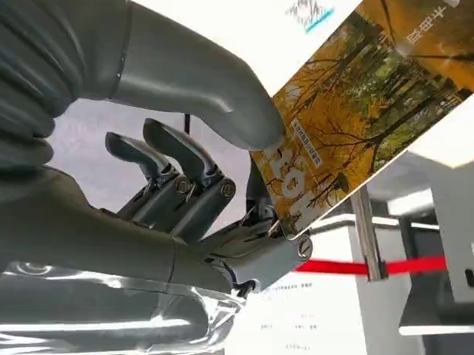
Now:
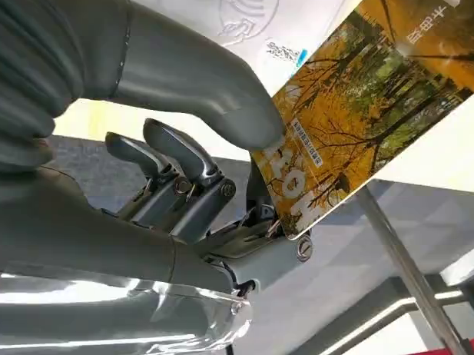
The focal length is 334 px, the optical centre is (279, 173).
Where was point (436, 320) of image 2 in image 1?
[366, 241]
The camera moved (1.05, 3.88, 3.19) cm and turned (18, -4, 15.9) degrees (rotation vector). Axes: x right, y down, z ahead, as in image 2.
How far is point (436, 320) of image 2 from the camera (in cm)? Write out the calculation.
In image 1: (366, 241)
Lens distortion: small
Corrected for the turn = (366, 241) rotated by (-18, 4, -15.9) degrees = (436, 328)
Disparity in y = 328 − 320 = 8 px, too small to triangulate
Depth by eye ≈ 109.7 cm
